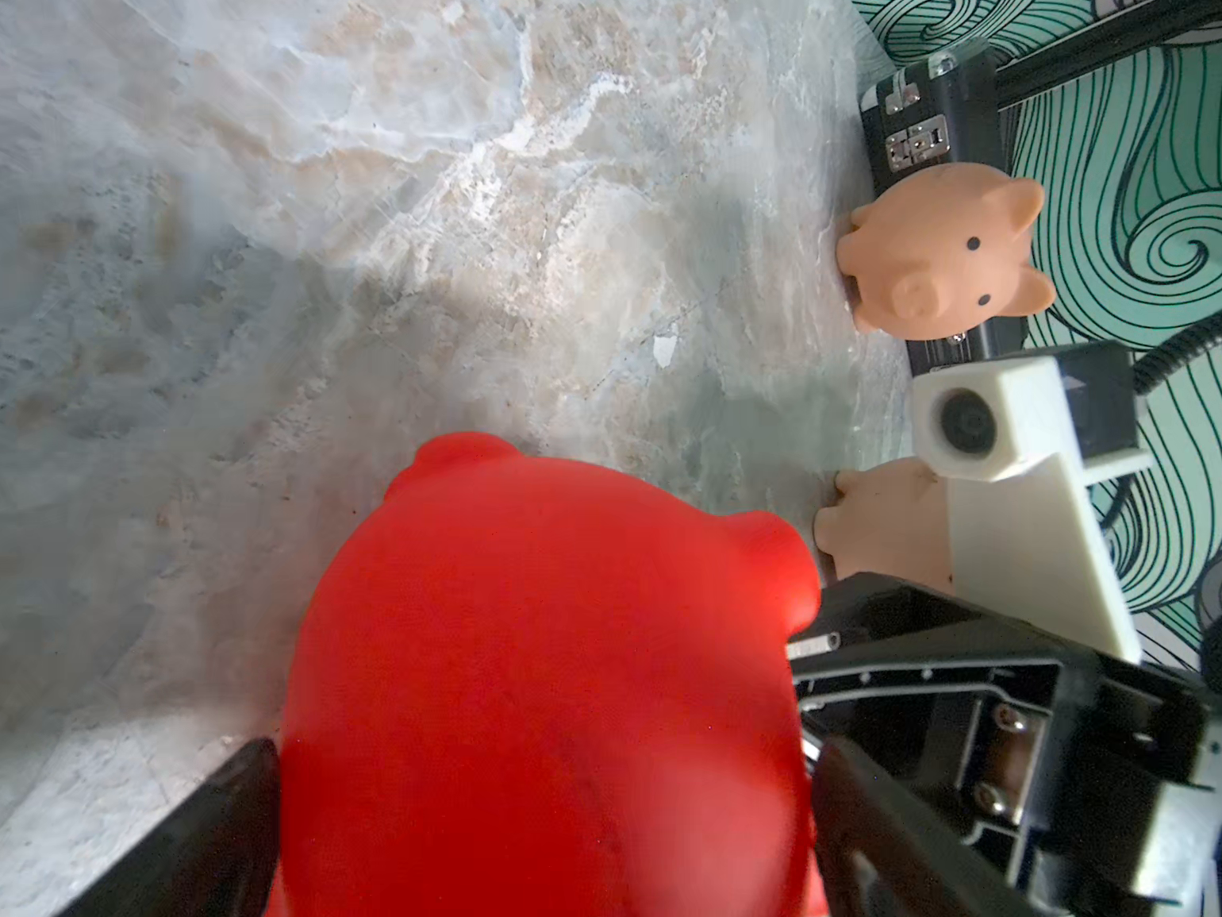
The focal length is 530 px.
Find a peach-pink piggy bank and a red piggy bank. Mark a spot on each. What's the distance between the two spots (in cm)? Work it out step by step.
Peach-pink piggy bank: at (933, 252), depth ≈ 34.3 cm
Red piggy bank: at (542, 754), depth ≈ 7.8 cm
Offset across the image ≈ 30.2 cm
Depth offset = 34.3 - 7.8 = 26.5 cm
Total distance = √(offset across the image² + depth offset²) = √(30.2² + 26.5²) = 40.2 cm
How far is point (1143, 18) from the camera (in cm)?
53.3
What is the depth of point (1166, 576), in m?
0.546
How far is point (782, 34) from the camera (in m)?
0.349
